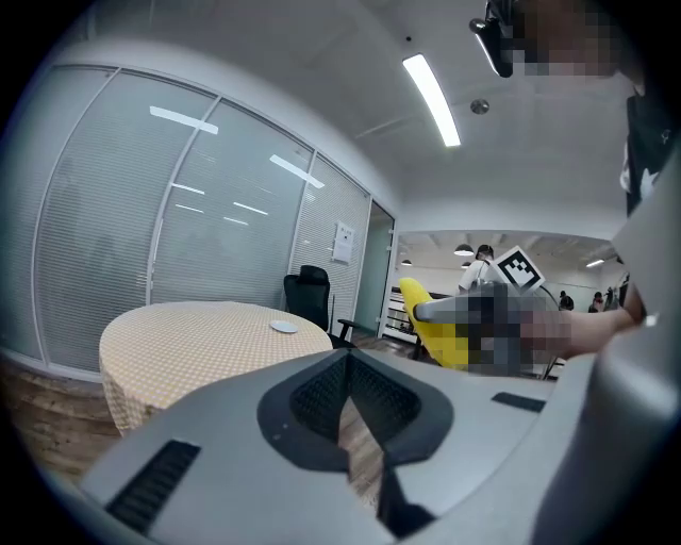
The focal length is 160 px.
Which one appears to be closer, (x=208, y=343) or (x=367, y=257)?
(x=208, y=343)

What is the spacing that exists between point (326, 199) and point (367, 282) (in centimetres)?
168.2

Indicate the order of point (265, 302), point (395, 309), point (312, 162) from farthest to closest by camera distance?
point (395, 309) > point (312, 162) > point (265, 302)

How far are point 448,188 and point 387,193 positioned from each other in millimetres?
1154

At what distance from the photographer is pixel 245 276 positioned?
1.172 meters

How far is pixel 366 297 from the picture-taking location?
9.476 ft

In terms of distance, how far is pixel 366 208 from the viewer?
2.228 metres

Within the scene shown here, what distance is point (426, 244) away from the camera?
10.927ft

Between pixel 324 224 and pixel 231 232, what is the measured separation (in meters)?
0.933

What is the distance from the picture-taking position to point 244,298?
1.179 m

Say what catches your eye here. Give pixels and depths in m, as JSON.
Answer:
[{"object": "plate", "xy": [284, 326], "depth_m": 0.775}]

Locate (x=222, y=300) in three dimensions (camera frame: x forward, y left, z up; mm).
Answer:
(1055, 923, -217)

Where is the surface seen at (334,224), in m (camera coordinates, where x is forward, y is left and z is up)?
(1.812, 0.102, 0.561)

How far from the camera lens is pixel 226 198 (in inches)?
38.64

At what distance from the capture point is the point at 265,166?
1.153m

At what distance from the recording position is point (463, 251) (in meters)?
2.592

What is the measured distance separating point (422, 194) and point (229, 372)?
11.545 ft

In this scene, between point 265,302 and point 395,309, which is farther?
point 395,309
